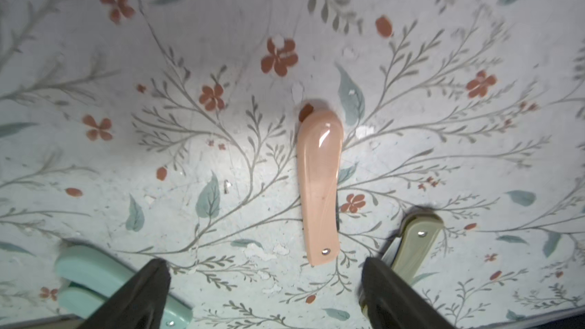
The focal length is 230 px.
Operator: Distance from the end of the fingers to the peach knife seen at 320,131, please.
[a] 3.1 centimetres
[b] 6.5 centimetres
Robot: [b] 6.5 centimetres
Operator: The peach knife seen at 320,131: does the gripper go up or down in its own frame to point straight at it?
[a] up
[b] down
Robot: [a] up
